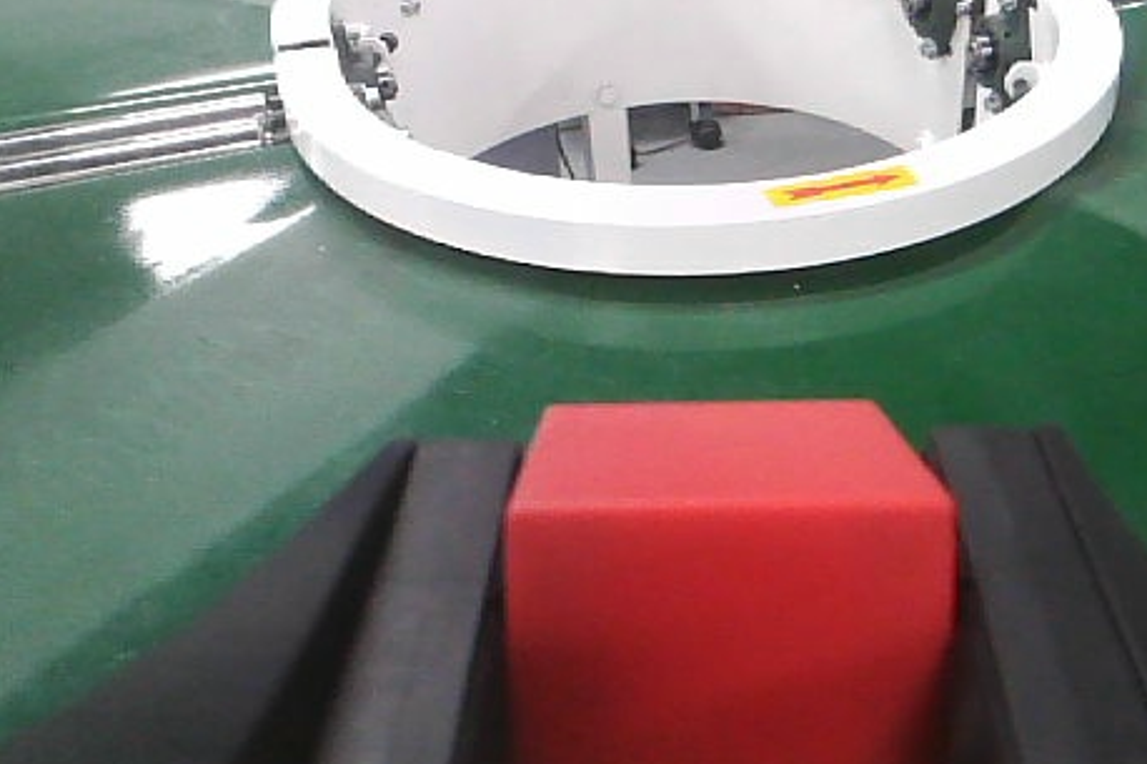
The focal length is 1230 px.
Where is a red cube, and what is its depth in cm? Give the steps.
Position in the image: (732, 612)
Edge pixels: (507, 631), (955, 631)
Size in the image = 955 - 507 = 448 px
Physical size ≈ 3.6 cm
Depth = focal length * physical size / size in the image = 1230 * 3.6 / 448 = 9.9 cm
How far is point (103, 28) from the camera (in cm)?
97.9
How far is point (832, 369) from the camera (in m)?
0.583
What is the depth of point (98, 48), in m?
0.944
